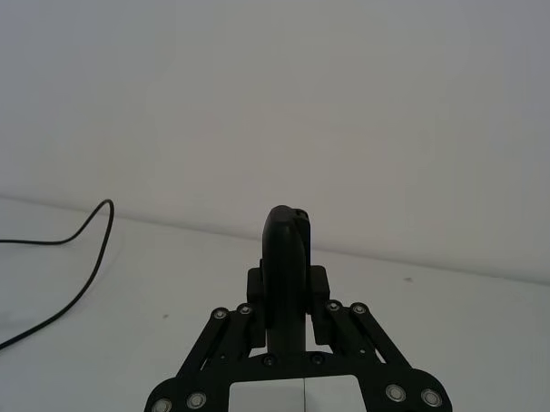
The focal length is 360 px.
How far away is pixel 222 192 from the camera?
503mm

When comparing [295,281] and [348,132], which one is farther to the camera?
[348,132]

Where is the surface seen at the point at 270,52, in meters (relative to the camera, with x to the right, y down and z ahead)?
(-0.006, -0.183, 0.422)

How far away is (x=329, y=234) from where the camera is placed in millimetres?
486

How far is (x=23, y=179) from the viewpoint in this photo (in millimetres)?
583

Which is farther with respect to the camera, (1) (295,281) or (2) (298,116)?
(2) (298,116)

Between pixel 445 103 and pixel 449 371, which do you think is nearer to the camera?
pixel 449 371

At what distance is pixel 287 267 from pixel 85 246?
14.37 inches

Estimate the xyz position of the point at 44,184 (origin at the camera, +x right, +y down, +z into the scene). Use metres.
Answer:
(-0.378, -0.035, 0.579)

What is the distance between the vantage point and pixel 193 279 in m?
0.381

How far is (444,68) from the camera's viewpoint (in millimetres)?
396

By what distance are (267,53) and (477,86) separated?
0.241m

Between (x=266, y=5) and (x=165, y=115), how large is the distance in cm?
19.2

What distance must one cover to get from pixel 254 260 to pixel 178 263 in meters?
0.087

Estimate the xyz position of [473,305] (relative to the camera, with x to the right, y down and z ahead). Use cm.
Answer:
(20.0, 10.0, 35.7)

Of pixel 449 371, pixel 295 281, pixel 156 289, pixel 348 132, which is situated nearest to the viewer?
pixel 295 281

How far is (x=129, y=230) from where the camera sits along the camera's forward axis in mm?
462

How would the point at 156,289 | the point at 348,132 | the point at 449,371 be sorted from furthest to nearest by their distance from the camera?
the point at 348,132
the point at 156,289
the point at 449,371

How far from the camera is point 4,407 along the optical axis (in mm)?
251

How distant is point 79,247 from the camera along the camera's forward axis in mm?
427

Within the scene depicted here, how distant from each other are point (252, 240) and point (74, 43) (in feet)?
1.149

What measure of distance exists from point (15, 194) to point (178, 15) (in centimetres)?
42.1

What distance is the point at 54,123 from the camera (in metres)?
0.525
